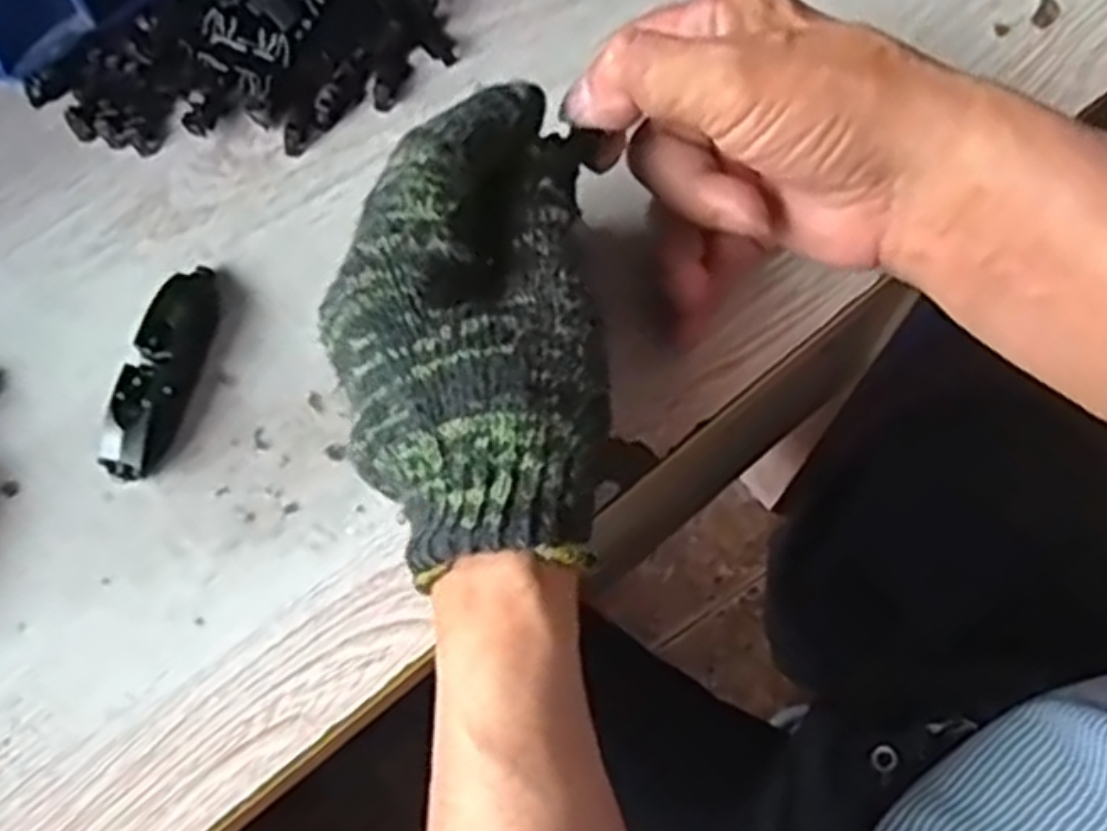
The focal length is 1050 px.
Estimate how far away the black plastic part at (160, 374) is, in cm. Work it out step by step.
Edge pixels: (205, 267), (116, 479)
Real span ≈ 8.0 cm
Apparent span = √((205 − 116)² + (479 − 267)²) = 230 px
Depth = focal length × real span ÷ apparent span = 1050 × 8.0 ÷ 230 = 36.5 cm
